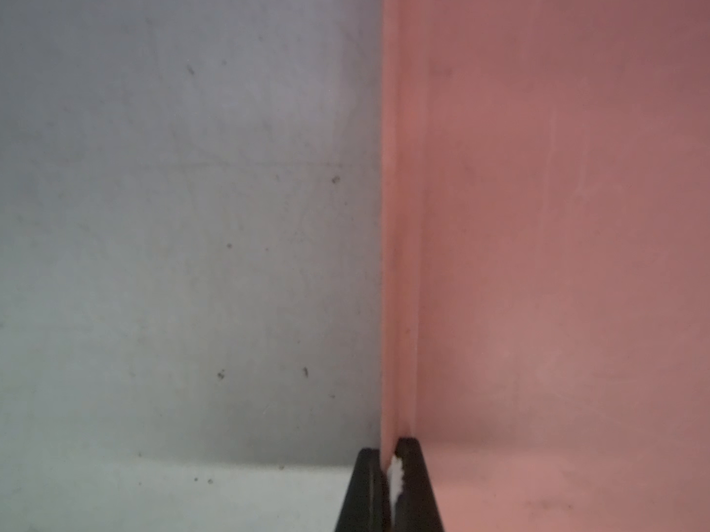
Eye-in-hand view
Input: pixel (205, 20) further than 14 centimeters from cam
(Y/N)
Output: N.
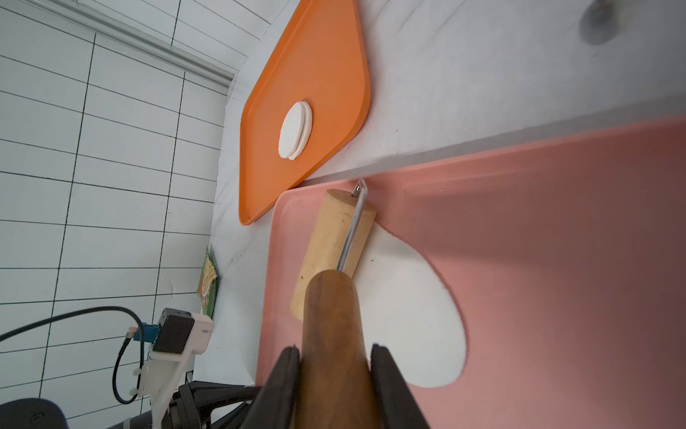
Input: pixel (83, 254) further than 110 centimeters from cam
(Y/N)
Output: N.
